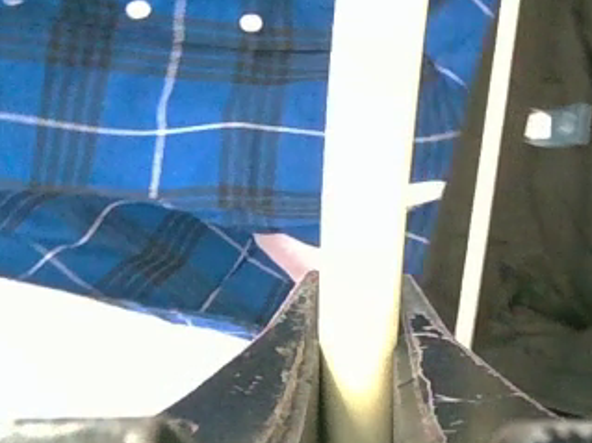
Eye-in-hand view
The distance from the camera to the spot at column 197, row 225 is 657 mm.
The camera's distance to the spot at column 373, row 288 comes out to 100 mm.
The spot at column 60, row 245 has a depth from the camera of 608 mm.
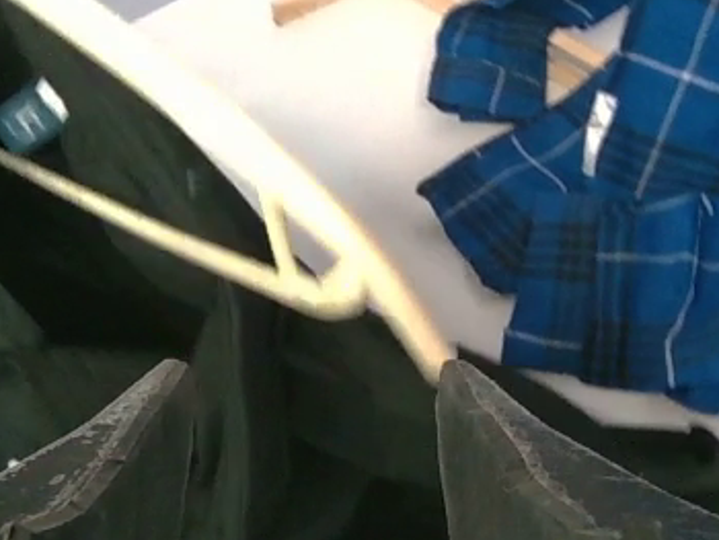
The distance from the camera to the spot at column 660, row 179 is 562 mm.
The camera's distance to the spot at column 9, row 13 comes out to 260 mm.
The spot at column 539, row 384 has a depth from the camera of 505 mm.
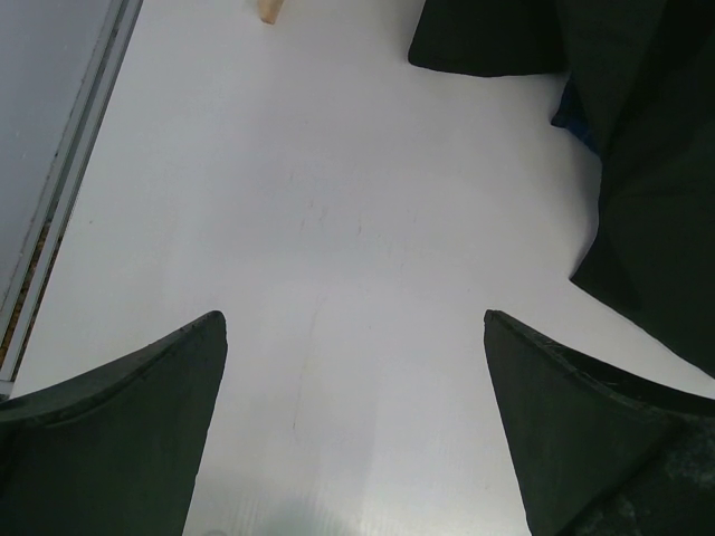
The distance from the camera to the spot at column 426, row 182 is 389 mm.
The camera's distance to the spot at column 539, row 302 comes out to 365 mm.
The spot at column 254, row 144 has a depth from the camera of 393 mm.
